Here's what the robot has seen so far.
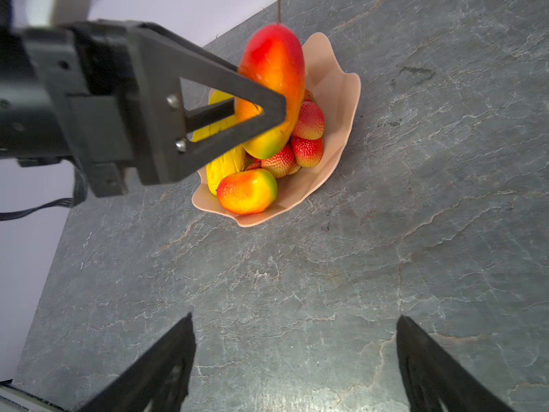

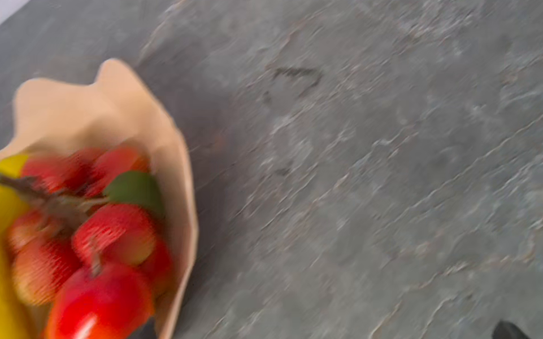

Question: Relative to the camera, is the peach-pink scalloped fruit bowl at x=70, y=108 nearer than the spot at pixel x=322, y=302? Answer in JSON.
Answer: {"value": false}

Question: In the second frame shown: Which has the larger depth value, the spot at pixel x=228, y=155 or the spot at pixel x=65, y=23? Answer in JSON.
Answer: {"value": "spot at pixel x=65, y=23"}

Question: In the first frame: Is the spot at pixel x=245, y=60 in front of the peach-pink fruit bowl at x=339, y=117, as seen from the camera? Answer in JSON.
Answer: {"value": true}

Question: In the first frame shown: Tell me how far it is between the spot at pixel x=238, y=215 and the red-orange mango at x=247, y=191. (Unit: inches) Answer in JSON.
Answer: {"value_in": 1.6}

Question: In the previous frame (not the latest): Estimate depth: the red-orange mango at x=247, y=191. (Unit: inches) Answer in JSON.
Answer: {"value_in": 9.6}

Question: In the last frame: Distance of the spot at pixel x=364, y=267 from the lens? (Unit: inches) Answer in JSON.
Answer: {"value_in": 9.1}

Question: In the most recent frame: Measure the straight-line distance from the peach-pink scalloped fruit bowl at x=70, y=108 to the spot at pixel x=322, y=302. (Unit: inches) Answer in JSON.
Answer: {"value_in": 9.6}

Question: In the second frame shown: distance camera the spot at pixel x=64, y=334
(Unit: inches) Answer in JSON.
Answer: {"value_in": 7.8}

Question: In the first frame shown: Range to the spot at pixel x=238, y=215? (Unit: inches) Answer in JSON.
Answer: {"value_in": 10.7}

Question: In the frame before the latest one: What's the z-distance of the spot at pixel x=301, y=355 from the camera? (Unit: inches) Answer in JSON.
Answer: {"value_in": 9.8}

